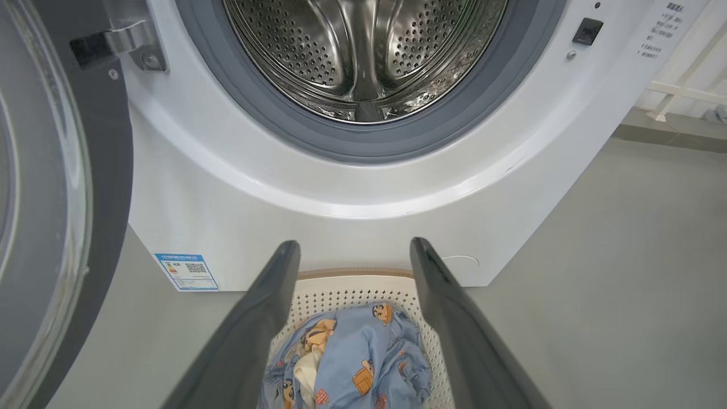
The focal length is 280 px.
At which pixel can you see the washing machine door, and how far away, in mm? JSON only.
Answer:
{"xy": [108, 170], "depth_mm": 190}

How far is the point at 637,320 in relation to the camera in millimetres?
549

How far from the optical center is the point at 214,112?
0.854ft

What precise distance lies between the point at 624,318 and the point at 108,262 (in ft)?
2.74

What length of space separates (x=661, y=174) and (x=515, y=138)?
1.19 metres

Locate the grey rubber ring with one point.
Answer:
(351, 144)

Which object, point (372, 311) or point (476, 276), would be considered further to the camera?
point (476, 276)

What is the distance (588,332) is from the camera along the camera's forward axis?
20.40 inches

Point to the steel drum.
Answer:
[363,57]

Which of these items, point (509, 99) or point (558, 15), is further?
point (509, 99)

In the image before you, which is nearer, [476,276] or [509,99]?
[509,99]

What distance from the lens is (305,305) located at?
42.6cm

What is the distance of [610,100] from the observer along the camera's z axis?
0.28 m

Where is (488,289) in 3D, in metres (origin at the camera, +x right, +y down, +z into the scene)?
(0.257, 0.183, 0.561)

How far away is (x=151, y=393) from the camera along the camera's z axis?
37.0 cm

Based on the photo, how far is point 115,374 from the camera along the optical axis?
381 millimetres

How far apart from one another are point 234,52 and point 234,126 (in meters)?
0.07

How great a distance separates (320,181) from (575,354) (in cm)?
54.7

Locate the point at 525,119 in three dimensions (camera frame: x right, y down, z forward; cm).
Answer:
(18.0, -9.0, 30.3)

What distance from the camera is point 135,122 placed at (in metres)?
0.24
